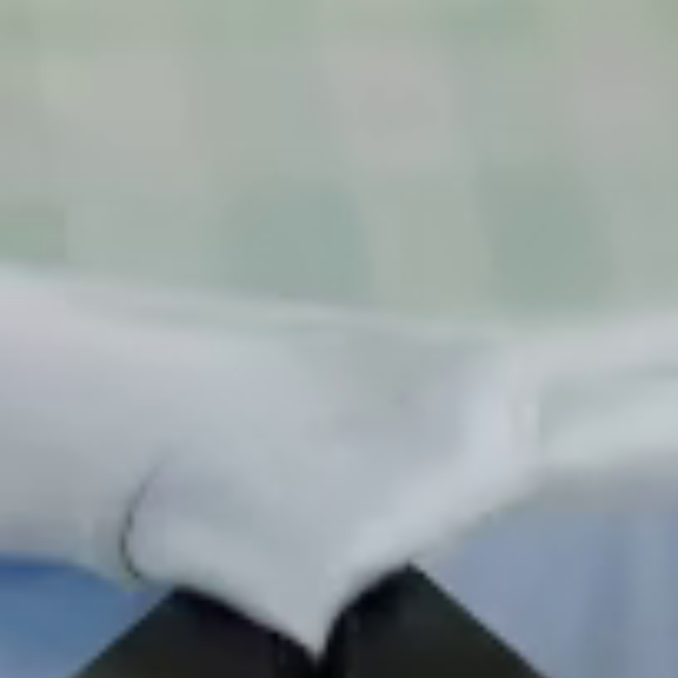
point (262, 202)/point (601, 83) farther from lens: point (601, 83)
point (109, 229) observed depth: 15.0 in
range to point (142, 116): 15.5 in
depth of point (515, 289): 17.0 in
distance point (116, 69) to point (262, 202): 1.9 in
